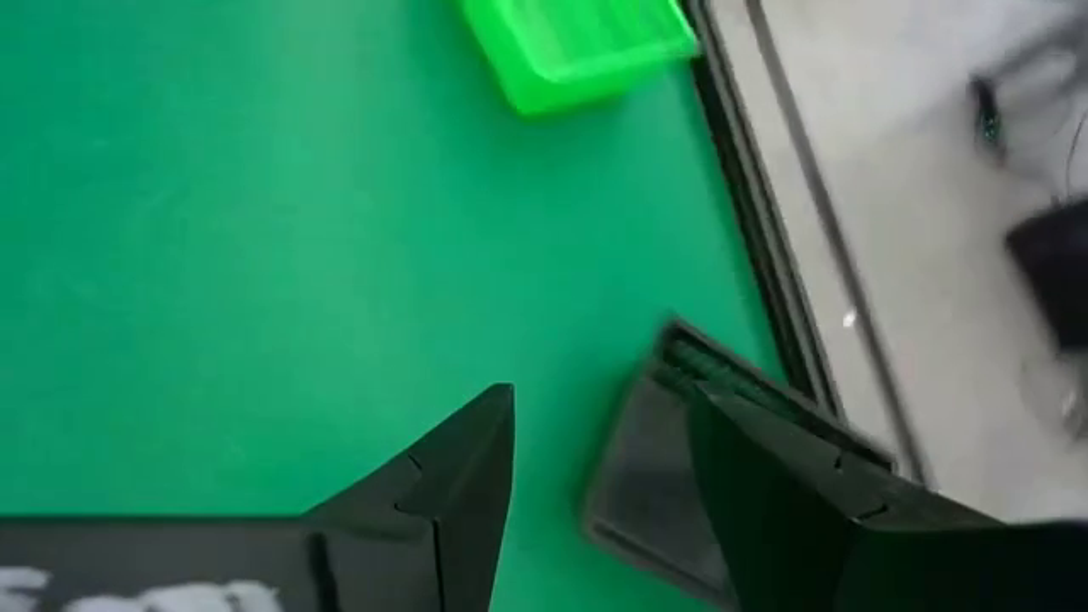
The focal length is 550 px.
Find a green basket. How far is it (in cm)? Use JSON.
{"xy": [572, 50], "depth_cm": 34.6}
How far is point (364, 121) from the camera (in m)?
0.284
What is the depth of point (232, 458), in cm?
22.3
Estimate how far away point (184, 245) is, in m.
0.238
